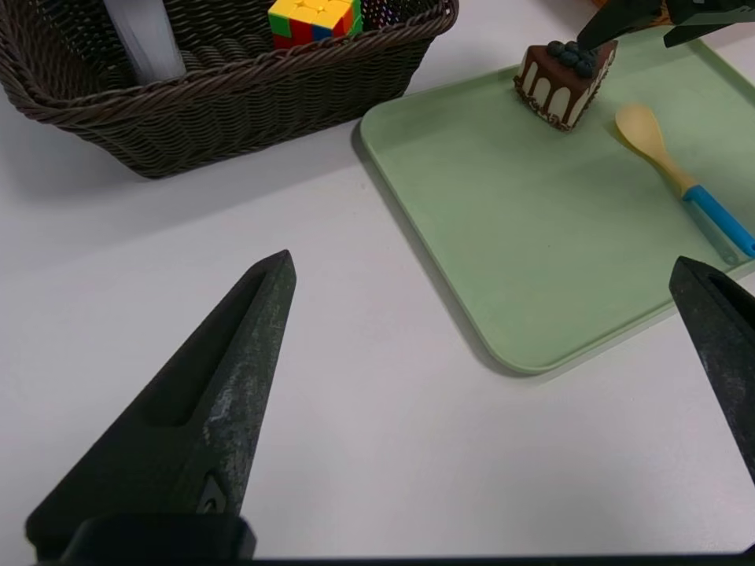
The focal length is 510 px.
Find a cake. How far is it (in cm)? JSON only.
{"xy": [564, 69], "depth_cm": 42.7}
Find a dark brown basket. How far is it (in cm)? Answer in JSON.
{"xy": [256, 95], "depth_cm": 34.7}
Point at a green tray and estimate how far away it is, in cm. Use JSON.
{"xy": [554, 225], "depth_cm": 39.8}
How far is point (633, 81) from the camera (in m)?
0.496
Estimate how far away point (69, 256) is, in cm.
35.0
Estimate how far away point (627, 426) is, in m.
0.324
